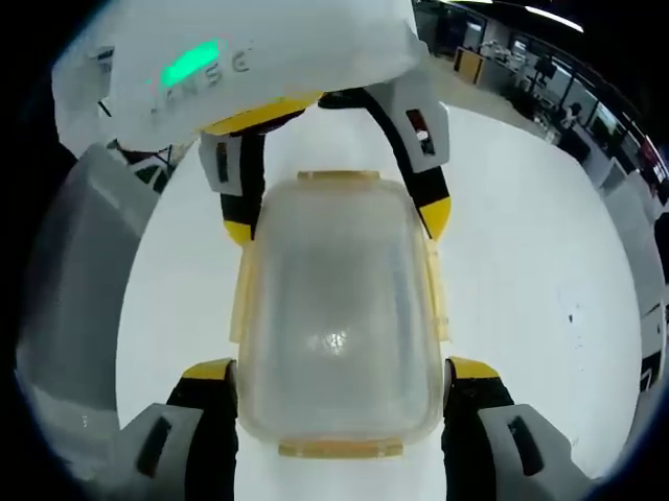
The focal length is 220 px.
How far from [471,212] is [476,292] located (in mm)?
106

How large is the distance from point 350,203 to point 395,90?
116 mm

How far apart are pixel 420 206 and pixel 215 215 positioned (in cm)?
22.7

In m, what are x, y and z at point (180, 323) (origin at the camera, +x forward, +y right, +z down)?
(0.175, -0.159, 0.067)

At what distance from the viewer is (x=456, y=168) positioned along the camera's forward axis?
271 millimetres

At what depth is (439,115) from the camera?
2.94 inches

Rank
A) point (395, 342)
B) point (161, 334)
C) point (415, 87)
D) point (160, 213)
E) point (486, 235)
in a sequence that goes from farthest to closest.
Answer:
point (160, 213), point (486, 235), point (161, 334), point (395, 342), point (415, 87)

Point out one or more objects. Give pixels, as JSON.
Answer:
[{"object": "green light", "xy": [192, 62]}]

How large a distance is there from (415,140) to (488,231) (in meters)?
0.203

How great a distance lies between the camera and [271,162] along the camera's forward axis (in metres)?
0.272

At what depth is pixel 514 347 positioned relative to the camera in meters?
0.159

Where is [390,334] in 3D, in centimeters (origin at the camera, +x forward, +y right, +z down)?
(13.7, 3.5, 5.1)

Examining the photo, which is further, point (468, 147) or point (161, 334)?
point (468, 147)

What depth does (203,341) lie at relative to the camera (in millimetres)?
168

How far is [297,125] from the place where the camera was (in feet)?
1.040

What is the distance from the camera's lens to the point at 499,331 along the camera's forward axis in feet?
0.554

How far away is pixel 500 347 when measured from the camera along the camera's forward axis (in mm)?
162

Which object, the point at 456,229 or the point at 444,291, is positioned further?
the point at 456,229
